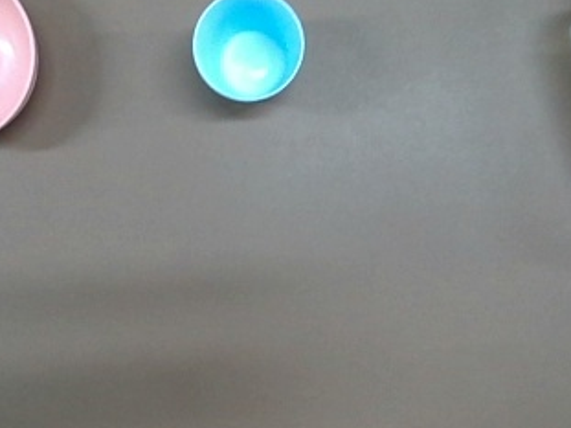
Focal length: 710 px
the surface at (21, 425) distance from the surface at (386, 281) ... 33.1 centimeters
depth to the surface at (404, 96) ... 57.8 centimeters
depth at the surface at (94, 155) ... 58.1 centimeters
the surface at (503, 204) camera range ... 58.1 centimeters
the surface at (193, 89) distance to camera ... 57.8 centimeters
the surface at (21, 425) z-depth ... 59.0 centimeters
